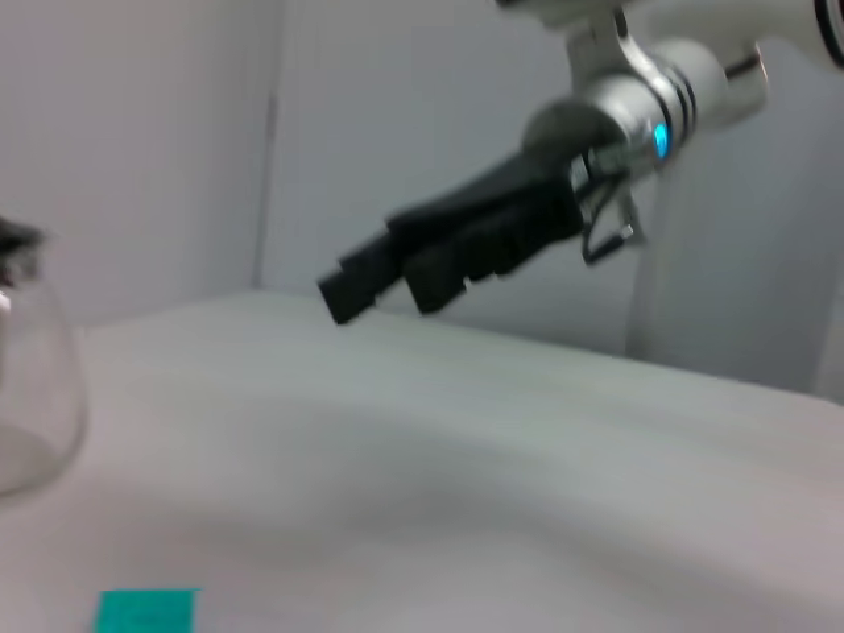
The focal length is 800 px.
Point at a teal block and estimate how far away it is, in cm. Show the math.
Position in the image: (145, 612)
Edge pixels: (96, 610), (194, 610)
Size in the image = 194 - 96 = 98 px
Real size: about 3.2 cm
Distance from the camera = focal length * real size / size in the image = 800 * 3.2 / 98 = 26.1 cm
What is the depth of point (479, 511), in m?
0.406
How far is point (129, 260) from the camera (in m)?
0.681
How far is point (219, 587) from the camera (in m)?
0.315
